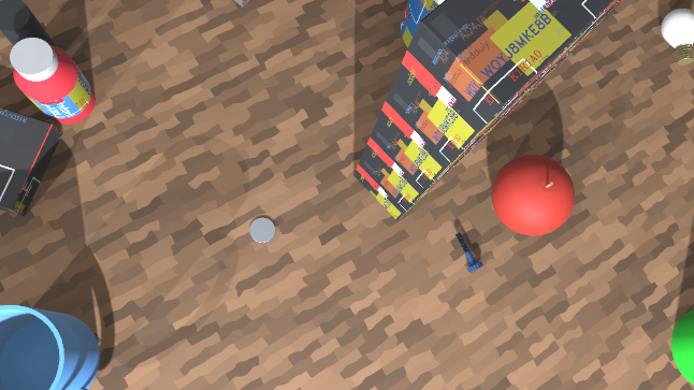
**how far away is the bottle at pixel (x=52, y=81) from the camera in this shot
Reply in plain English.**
The camera is 21.1in from the bottle at pixel (x=52, y=81).

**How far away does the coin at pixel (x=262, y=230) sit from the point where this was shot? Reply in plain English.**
I'd estimate 23.6in.

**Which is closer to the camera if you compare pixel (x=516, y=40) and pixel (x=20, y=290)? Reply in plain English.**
Pretty sure it's pixel (x=516, y=40).

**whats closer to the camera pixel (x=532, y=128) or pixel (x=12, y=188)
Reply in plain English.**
Pixel (x=12, y=188) is nearer.

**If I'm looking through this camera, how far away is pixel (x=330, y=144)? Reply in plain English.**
I'd estimate 24.7in.

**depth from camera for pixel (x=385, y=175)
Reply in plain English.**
Estimated at 21.5in.

